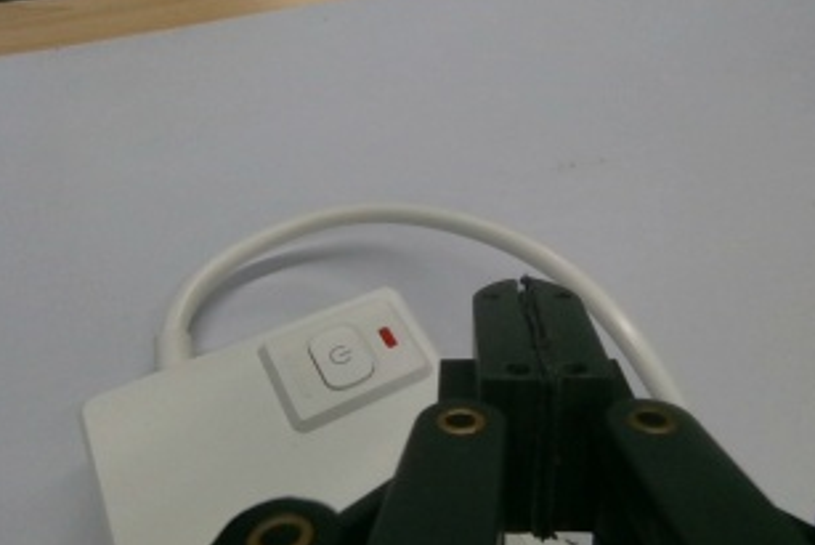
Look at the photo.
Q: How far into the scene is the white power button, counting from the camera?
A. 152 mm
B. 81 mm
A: A.
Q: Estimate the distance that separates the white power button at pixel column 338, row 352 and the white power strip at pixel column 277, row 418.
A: 23 mm
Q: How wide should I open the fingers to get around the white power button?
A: 14 mm
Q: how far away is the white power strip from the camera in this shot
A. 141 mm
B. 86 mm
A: A.
